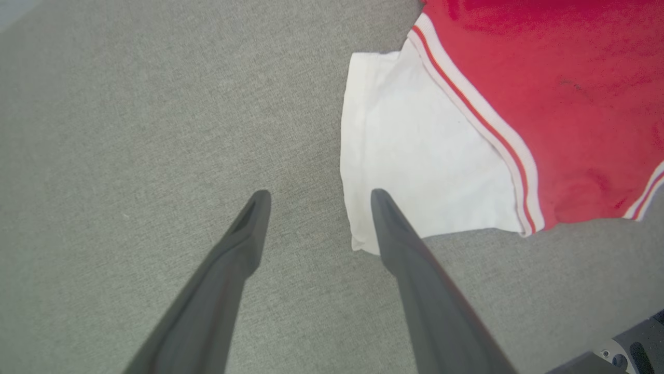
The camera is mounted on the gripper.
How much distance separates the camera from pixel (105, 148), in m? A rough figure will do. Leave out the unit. 0.21
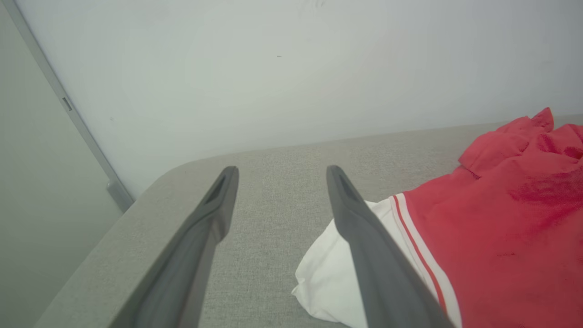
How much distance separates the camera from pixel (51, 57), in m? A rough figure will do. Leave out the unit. 0.57
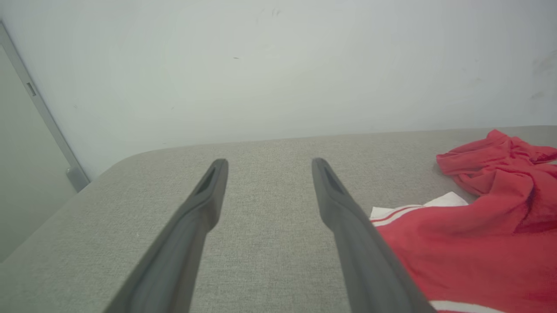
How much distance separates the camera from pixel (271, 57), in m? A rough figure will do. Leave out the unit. 0.56
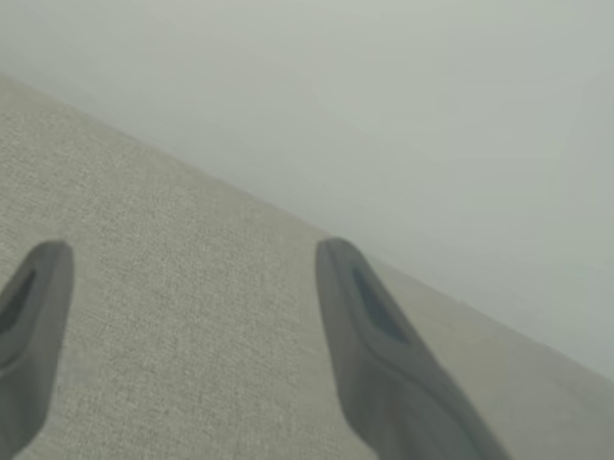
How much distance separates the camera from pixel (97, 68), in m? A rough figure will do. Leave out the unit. 0.60
